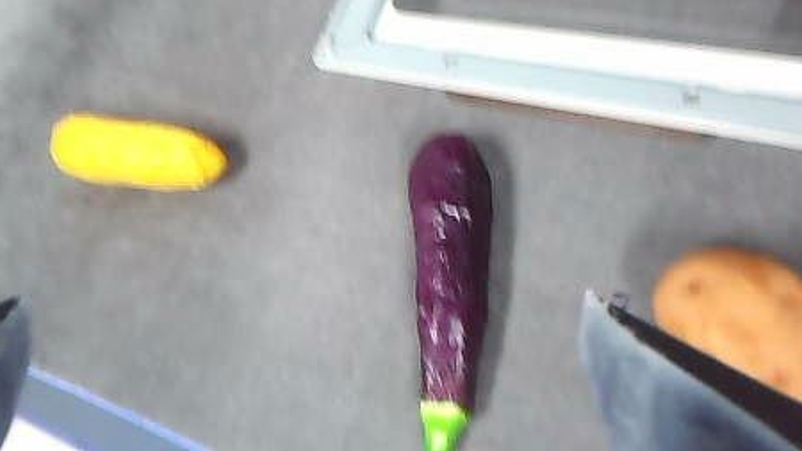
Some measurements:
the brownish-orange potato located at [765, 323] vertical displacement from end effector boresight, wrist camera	0.103 m down
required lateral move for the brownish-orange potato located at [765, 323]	right
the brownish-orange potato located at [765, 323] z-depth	0.320 m
